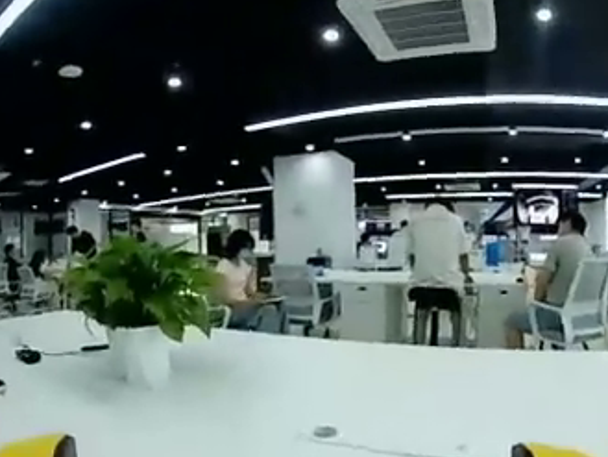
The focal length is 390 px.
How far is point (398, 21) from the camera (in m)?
2.057
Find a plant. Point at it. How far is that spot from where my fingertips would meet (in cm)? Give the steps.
Where the fingertips would meet: pixel (311, 430), depth ≈ 12.8 cm
Plant: pixel (135, 284), depth ≈ 76.5 cm
Ahead = object depth - fingertip depth = 76.5 - 12.8 = 63.7 cm
Right of the fingertips ≈ -30.6 cm
Down from the fingertips ≈ -3.0 cm
Straight-line distance = sqrt(ahead^2 + right^2 + down^2) = sqrt(63.7^2 + (-30.6)^2 + (-3.0)^2) = 70.7 cm
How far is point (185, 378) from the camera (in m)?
0.841
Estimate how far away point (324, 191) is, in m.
5.167
